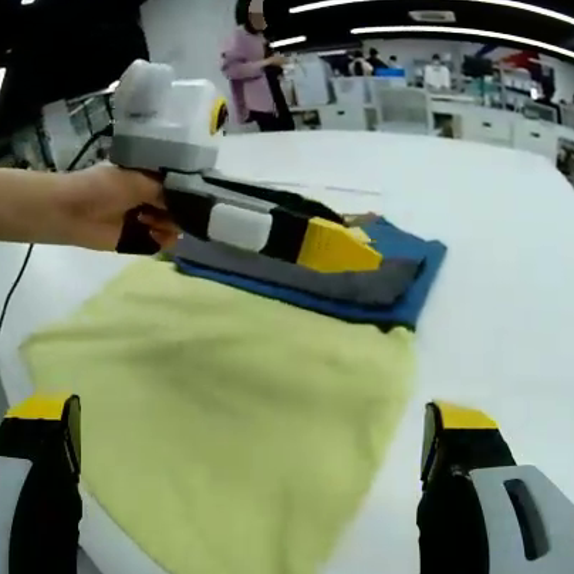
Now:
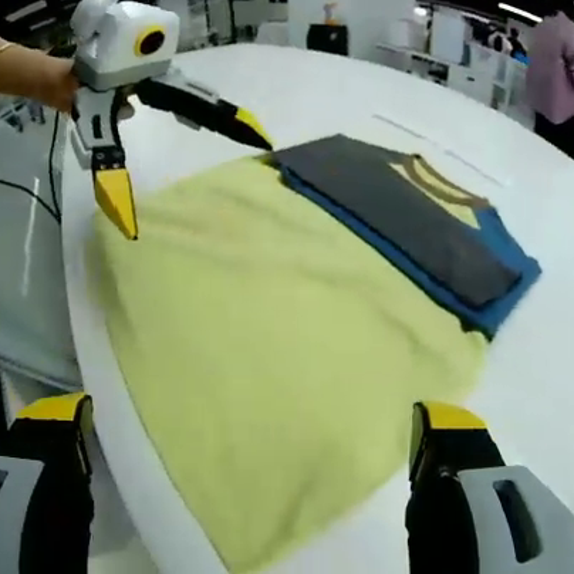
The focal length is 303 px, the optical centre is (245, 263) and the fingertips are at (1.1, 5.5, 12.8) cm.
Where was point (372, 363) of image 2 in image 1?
[302, 397]
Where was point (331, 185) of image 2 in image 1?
[220, 259]
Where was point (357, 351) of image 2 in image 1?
[284, 392]
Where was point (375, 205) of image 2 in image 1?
[264, 261]
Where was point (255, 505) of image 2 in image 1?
[243, 559]
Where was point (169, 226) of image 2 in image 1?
[91, 340]
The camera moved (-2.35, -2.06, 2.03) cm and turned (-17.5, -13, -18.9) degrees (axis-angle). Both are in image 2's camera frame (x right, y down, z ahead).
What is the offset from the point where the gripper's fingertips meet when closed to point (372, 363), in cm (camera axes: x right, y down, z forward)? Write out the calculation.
Match in image 1: (302, 397)
Lens distortion: large, but it mostly cancels out here
Corrected for the turn = (302, 397) rotated by (17.5, 13, 18.9) degrees = (337, 324)
Parallax in y = 324 - 363 = -39 px
Pixels from centre = 324 - 263 = 61 px
Depth = (focal length * move down - pixels from centre * move ahead) / parallax = (303 * (-2.06) - 61 * 2.03) / (-39) = (-624.18 - 123.83) / (-39) = -748.01 / (-39) = 19.2 cm
Right of the camera ≈ 9.0 cm
Down from the camera ≈ 7.0 cm
From the fingertips = (right, down, depth) - fingertips = (9.0, 7.0, 19.2) - (1.1, 5.5, 12.8) = (7.9, 1.5, 6.4) cm
Between the fingers? no
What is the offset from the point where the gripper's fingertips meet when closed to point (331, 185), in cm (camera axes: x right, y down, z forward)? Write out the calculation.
Match in image 1: (220, 259)
Lens distortion: too large to triangulate
Depth ≈ 32.2 cm
Right of the camera ≈ 9.7 cm
Down from the camera ≈ -8.8 cm
From the fingertips = (right, down, depth) - fingertips = (9.7, -8.8, 32.2) - (1.1, 5.5, 12.8) = (8.6, -14.3, 19.4) cm
Between the fingers? no
